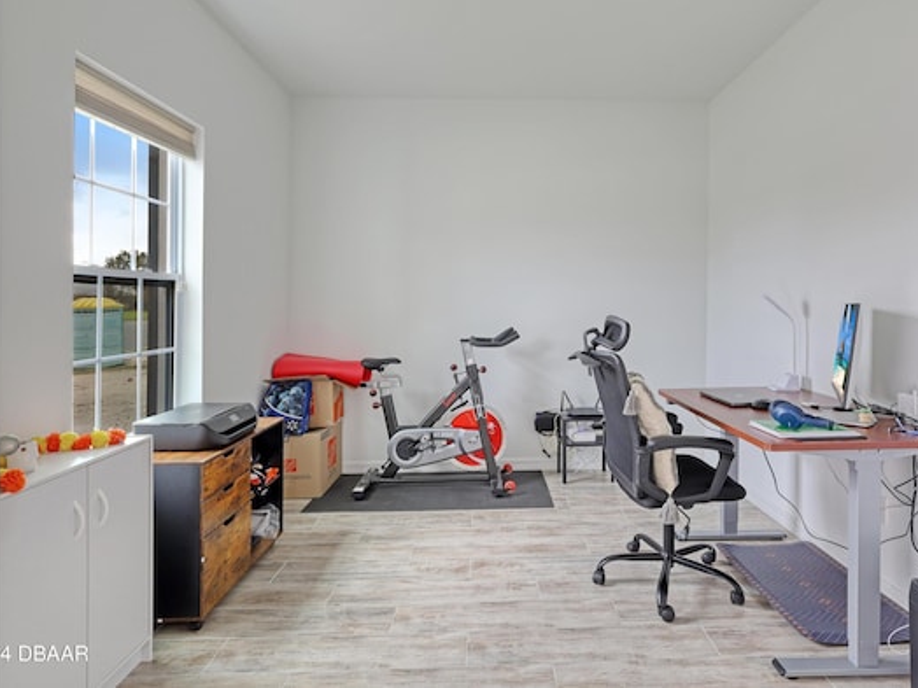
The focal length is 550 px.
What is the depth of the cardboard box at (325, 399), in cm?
389.1
